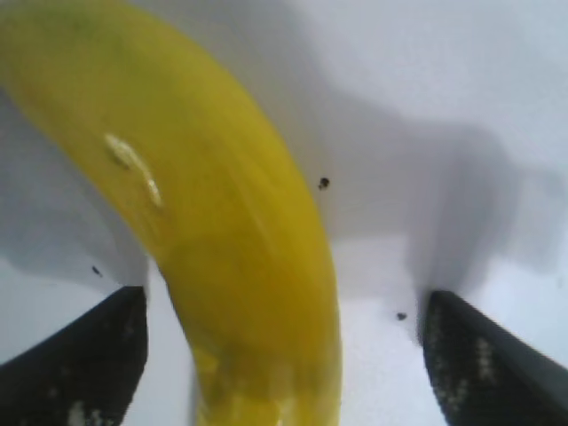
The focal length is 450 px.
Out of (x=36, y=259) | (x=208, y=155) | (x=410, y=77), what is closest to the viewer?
(x=208, y=155)

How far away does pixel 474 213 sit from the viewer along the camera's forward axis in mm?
116

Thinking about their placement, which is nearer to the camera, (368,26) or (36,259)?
(368,26)

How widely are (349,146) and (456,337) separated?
51 mm

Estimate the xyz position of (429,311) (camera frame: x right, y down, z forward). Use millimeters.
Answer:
(37, 29, 120)

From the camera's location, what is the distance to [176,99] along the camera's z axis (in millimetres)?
92

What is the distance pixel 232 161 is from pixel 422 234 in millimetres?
58

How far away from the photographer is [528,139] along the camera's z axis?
109 millimetres

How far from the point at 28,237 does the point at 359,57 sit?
0.10m

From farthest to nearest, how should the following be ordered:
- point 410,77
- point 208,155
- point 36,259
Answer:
point 36,259
point 410,77
point 208,155

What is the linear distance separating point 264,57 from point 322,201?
0.128 feet

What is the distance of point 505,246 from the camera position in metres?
0.12

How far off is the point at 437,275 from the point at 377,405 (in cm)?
4.6

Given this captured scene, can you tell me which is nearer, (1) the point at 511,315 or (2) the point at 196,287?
(2) the point at 196,287

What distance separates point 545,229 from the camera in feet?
0.38

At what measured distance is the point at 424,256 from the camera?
121 millimetres

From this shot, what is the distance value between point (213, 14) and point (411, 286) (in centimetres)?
8.6

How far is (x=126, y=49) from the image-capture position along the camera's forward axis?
93 millimetres

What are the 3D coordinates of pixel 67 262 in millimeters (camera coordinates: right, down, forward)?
(-64, 17, 134)

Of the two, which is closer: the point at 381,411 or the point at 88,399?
the point at 88,399

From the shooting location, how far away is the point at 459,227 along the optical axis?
11.8cm

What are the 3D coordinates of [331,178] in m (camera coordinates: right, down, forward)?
(0.012, -0.006, 0.117)

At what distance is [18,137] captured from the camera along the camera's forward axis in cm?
12.3
